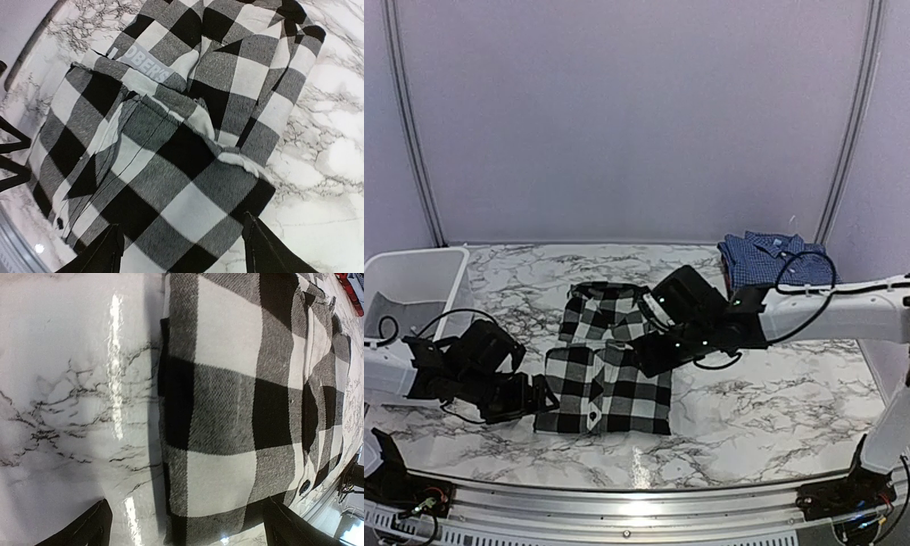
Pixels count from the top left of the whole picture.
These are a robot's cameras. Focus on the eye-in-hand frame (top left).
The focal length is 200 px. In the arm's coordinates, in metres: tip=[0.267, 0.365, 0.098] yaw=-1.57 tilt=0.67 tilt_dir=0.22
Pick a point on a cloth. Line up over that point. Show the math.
Cloth: at (187, 194)
Where the gripper would land: (191, 213)
Error right in the picture ≈ -0.003 m
Error up in the picture ≈ 0.016 m
Picture right, in the arm's axes = (cos(yaw), sin(yaw)) = (cos(-1.57), sin(-1.57)) = (0.001, -1.000)
Picture up, in the arm's axes = (-sin(yaw), cos(yaw)) = (1.000, 0.001)
Move = error right × picture right + error up × picture up = -0.003 × (0.001, -1.000) + 0.016 × (1.000, 0.001) = (0.016, 0.003) m
Target = tip + move = (0.267, 0.365) + (0.016, 0.003) = (0.283, 0.368) m
Distance to move = √(0.016² + 0.003²) = 0.016 m
Lined up before moving (within 0.02 m)? 0.016 < 0.02, so yes
